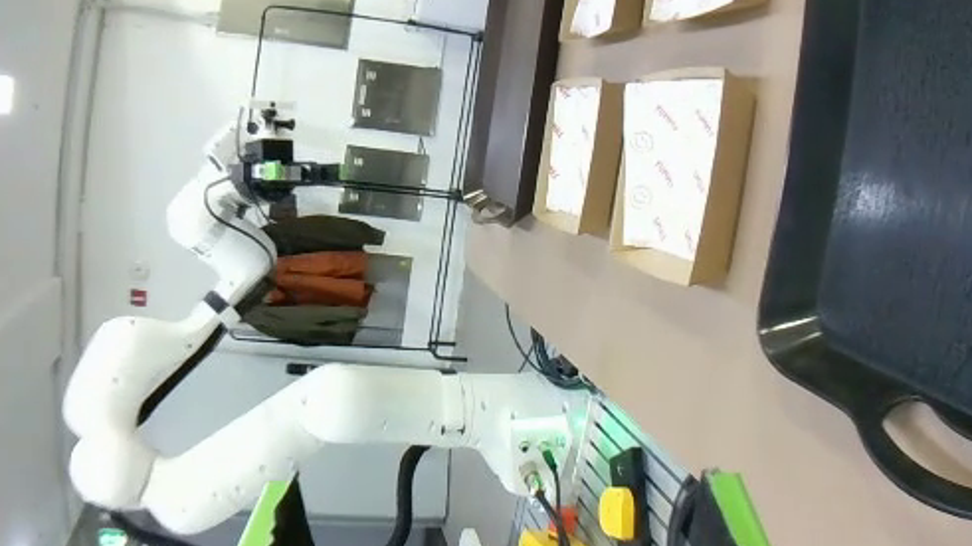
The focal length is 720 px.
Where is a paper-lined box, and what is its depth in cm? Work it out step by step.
Position in the image: (586, 107)
Opposite edges: (569, 232), (592, 79)
Size in pixels = sqrt((592 - 569)^2 + (232 - 79)^2) = 155 px
True size ≈ 14.6 cm
Distance from the camera = focal length * true size / size in pixels = 720 * 14.6 / 155 = 67.8 cm
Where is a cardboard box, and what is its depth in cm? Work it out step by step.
Position in the image: (598, 165)
Opposite edges: (569, 232), (592, 79)
Size in pixels = sqrt((592 - 569)^2 + (232 - 79)^2) = 155 px
True size ≈ 14.6 cm
Distance from the camera = focal length * true size / size in pixels = 720 * 14.6 / 155 = 67.8 cm
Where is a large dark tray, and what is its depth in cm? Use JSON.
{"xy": [943, 273], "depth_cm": 27.9}
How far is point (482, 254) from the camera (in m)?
1.07
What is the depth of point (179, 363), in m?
0.89
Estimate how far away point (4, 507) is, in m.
3.02
